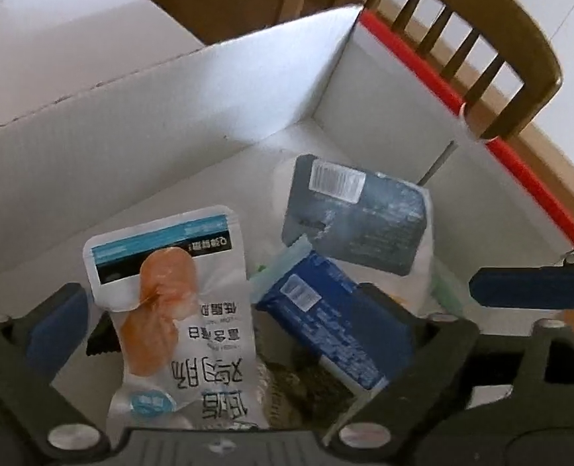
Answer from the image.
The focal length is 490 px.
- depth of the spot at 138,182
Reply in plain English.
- Roughly 28.2 centimetres.
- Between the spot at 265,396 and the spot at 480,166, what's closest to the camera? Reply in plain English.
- The spot at 265,396, I think.
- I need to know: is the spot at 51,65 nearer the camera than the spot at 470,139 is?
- no
